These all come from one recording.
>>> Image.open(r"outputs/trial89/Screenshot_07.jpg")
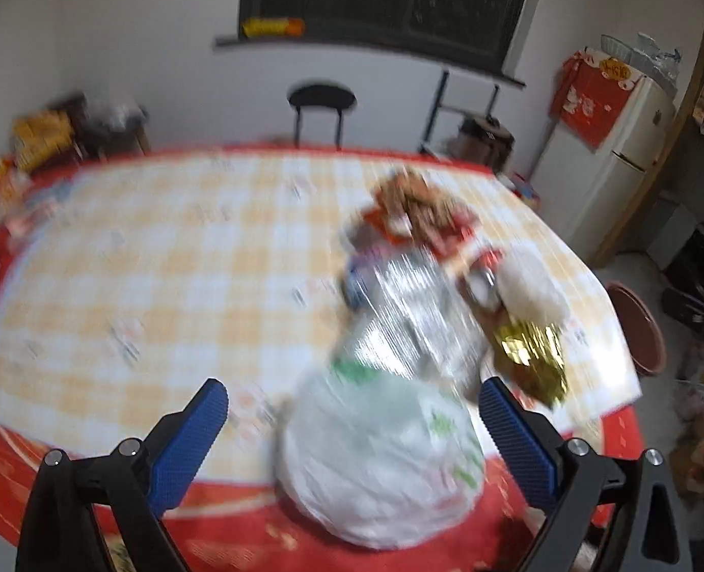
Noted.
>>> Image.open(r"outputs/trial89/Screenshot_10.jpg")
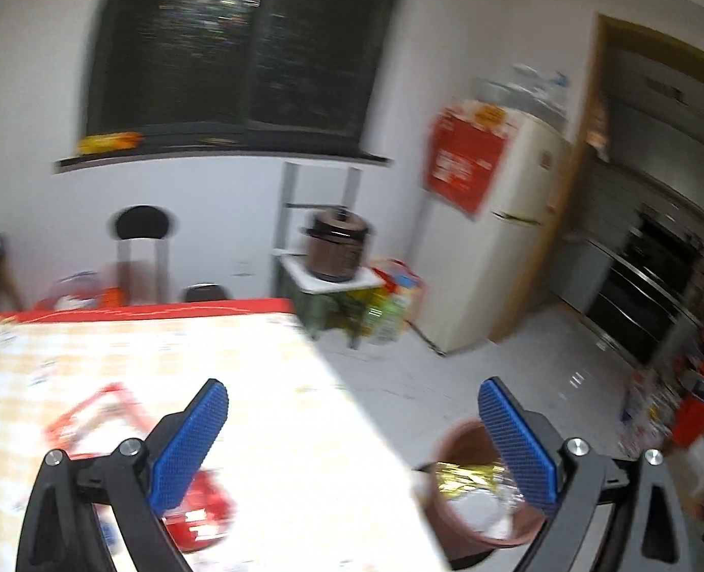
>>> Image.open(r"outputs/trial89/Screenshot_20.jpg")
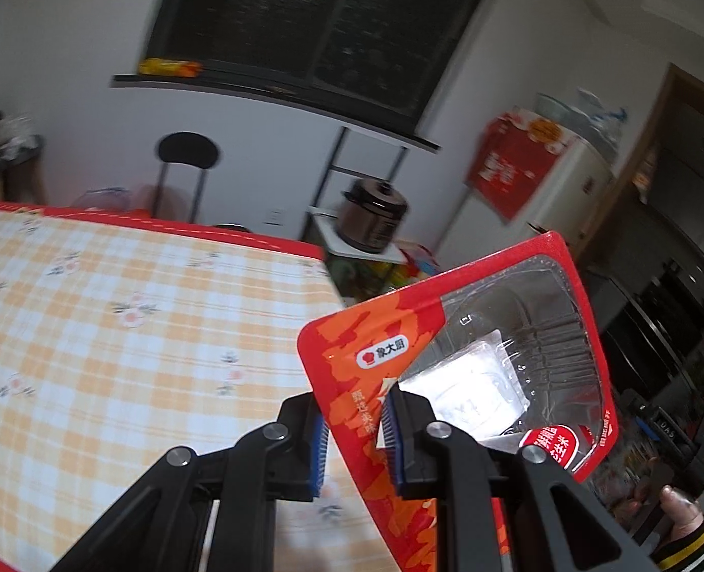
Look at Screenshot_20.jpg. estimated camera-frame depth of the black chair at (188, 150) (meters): 0.892
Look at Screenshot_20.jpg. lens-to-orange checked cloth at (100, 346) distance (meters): 0.309
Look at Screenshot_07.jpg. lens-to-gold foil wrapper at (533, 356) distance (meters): 0.318
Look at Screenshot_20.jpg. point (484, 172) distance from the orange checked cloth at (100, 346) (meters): 1.747
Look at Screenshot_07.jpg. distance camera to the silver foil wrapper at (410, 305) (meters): 0.340
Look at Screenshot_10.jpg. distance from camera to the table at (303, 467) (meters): 0.344
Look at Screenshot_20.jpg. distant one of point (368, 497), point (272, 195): point (272, 195)
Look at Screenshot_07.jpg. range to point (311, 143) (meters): 1.434
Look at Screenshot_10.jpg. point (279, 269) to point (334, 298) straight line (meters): 0.323
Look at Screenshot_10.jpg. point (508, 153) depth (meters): 1.207
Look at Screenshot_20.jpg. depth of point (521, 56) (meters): 1.199
